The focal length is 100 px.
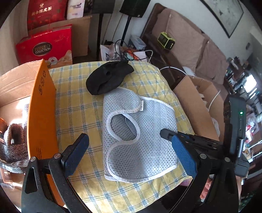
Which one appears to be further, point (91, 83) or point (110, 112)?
point (91, 83)

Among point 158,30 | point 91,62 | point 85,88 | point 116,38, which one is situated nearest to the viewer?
point 85,88

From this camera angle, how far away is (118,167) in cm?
12.7

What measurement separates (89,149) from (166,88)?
277 mm

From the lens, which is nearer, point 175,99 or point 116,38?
point 175,99

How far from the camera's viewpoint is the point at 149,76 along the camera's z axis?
0.324 metres

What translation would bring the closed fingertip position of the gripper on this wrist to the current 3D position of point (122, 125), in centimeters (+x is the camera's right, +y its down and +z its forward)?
(-1.5, 0.1, 5.3)

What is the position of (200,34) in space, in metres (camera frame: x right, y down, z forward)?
(0.771, -0.781, 0.689)

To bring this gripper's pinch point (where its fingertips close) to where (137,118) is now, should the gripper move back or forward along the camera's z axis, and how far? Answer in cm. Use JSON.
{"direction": "forward", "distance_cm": 7.7}

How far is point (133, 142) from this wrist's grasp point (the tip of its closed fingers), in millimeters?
51

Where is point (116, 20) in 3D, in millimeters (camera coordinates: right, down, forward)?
(-113, -727, 641)

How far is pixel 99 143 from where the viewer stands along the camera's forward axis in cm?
17.6

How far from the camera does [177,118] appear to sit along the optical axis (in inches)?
10.46

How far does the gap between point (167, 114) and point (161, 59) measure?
49.7cm

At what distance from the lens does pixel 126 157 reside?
14.4 centimetres

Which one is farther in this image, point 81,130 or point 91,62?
point 91,62

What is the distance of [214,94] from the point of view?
1.275 ft

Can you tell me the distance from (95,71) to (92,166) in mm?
211

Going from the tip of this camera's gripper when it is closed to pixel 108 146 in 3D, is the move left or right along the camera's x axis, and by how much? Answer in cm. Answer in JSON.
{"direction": "left", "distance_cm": 3.4}

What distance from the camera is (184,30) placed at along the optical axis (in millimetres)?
612

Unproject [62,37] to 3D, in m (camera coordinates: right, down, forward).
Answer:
(-0.310, -0.312, 0.304)

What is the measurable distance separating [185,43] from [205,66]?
22.16 inches

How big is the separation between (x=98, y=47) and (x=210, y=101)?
0.876 meters

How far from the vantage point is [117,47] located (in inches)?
21.84

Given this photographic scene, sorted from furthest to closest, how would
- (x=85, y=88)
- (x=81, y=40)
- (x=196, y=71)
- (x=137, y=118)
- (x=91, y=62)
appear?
1. (x=196, y=71)
2. (x=81, y=40)
3. (x=91, y=62)
4. (x=85, y=88)
5. (x=137, y=118)

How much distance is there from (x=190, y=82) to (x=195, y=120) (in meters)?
0.131

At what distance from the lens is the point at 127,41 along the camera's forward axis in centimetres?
89.3
